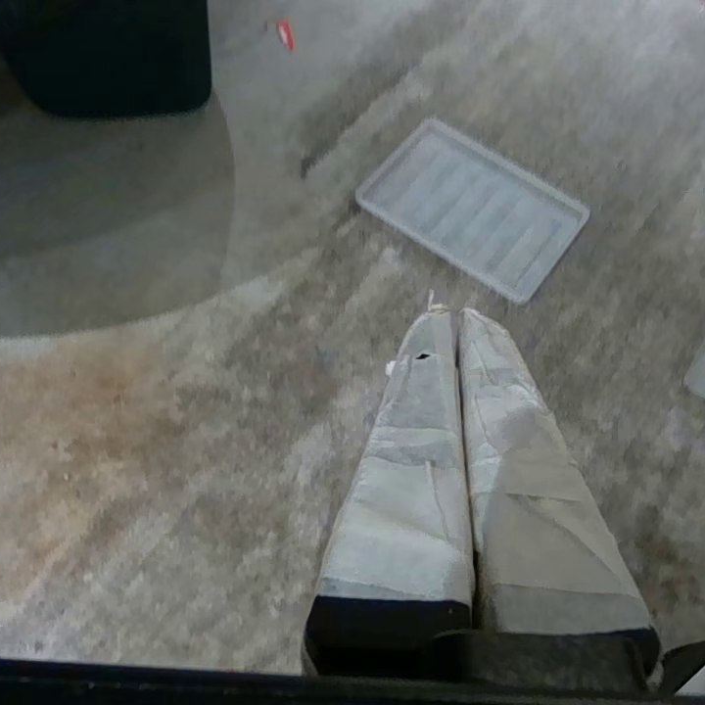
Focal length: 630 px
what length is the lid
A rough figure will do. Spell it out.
Two hundred seventy-eight millimetres.
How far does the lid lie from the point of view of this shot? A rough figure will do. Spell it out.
Eight hundred sixty-five millimetres.
